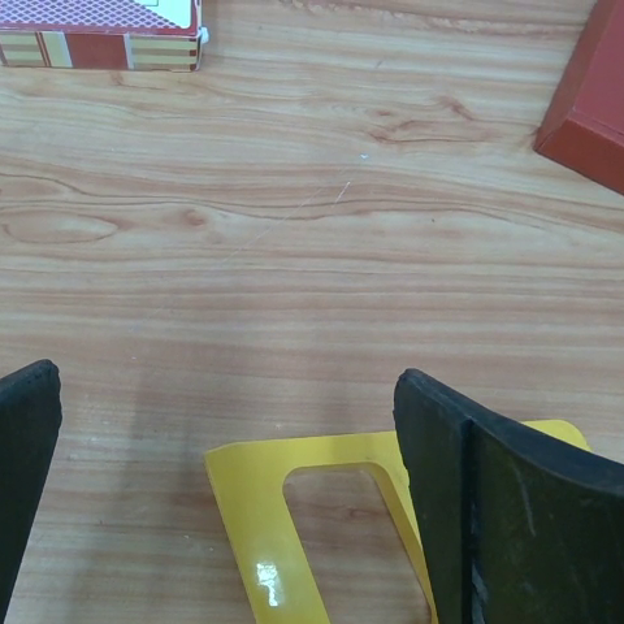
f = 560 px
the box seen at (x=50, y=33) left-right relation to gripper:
left
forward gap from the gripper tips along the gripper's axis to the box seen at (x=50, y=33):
0.167 metres
